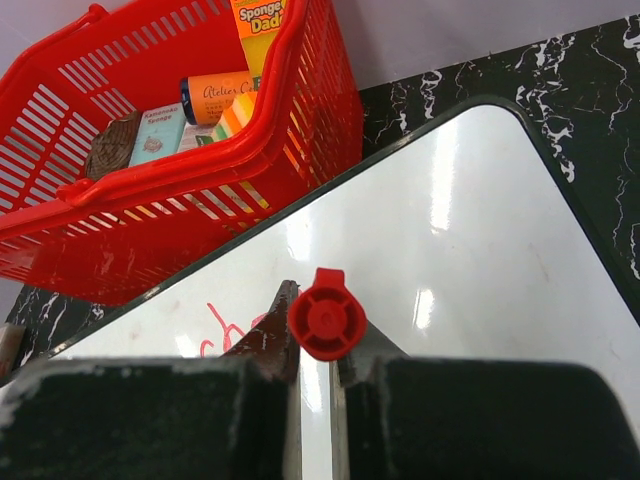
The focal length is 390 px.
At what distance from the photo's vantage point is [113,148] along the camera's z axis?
1.653 feet

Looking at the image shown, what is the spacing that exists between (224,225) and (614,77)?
0.429 m

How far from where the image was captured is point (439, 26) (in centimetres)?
47.4

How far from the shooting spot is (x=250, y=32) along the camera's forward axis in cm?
38.2

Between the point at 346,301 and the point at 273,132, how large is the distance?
0.495ft

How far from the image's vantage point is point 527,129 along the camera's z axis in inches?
7.52

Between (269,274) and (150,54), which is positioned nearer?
(269,274)

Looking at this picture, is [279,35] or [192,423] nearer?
[192,423]

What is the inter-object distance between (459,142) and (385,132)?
1.050ft

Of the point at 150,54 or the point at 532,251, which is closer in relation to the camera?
the point at 532,251

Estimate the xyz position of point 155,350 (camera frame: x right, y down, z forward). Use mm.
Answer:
(-101, 64, 233)

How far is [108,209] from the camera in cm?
26.6

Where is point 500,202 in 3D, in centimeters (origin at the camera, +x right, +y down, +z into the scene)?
(8.7, -2.1, 19.2)

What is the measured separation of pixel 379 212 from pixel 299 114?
0.377 feet

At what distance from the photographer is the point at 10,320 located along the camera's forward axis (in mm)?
662

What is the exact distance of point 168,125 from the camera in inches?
19.97

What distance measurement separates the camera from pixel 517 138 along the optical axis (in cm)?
19.2

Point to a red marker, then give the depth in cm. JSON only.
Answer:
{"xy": [327, 314], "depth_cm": 8.4}
